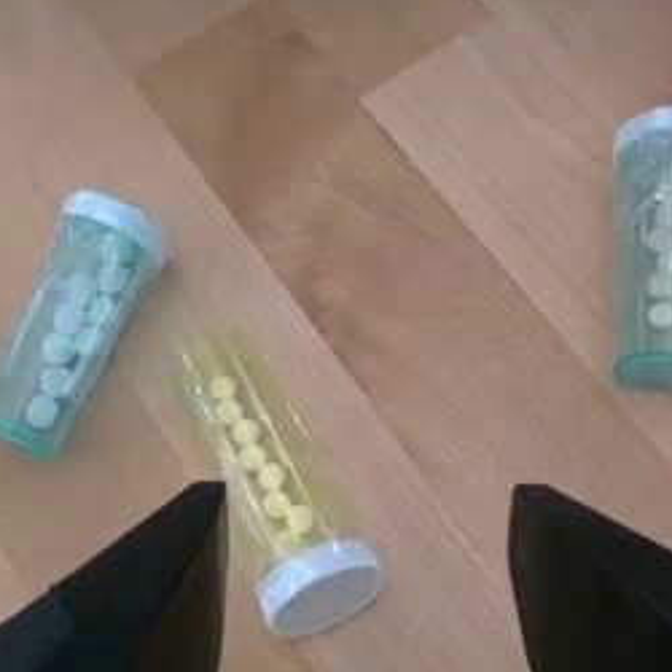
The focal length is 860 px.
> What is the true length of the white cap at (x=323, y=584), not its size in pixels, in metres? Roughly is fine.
0.03 m
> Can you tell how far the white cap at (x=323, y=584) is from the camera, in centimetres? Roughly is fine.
18 cm
